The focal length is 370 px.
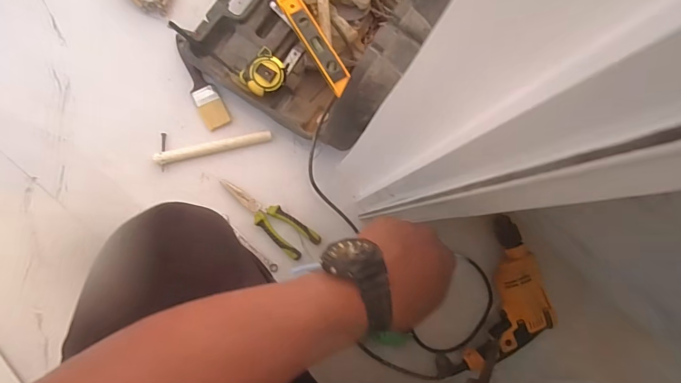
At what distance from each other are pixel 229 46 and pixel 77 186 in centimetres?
36.6

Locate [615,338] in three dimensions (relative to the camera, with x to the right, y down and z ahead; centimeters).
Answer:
(58.8, 31.5, 79.7)

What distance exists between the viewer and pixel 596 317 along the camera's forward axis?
784mm

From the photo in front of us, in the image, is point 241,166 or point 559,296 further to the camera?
point 559,296

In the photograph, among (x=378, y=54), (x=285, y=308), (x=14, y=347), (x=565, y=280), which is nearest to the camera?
(x=285, y=308)

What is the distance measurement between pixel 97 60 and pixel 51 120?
0.134 meters

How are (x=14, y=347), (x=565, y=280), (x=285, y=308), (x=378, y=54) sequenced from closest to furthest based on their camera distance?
(x=285, y=308)
(x=378, y=54)
(x=14, y=347)
(x=565, y=280)

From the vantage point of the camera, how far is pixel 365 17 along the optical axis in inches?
28.56

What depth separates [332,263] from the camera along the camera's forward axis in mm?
259

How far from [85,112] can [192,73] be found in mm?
201

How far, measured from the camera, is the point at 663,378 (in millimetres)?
791

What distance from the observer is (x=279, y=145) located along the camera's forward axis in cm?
71.8

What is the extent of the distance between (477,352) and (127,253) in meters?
0.647

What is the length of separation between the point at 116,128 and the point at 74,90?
4.10 inches

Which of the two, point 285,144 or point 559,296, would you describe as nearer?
point 285,144

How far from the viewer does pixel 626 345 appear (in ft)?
2.625

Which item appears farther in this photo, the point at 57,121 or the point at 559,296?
the point at 559,296

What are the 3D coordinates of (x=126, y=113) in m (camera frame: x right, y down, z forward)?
(-0.389, -0.143, 0.681)

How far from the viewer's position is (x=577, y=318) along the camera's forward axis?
798mm

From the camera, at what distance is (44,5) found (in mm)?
693

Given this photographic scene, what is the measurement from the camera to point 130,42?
2.276 ft

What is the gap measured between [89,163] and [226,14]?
0.363m

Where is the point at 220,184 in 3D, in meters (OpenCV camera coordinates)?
(-0.221, -0.013, 0.687)
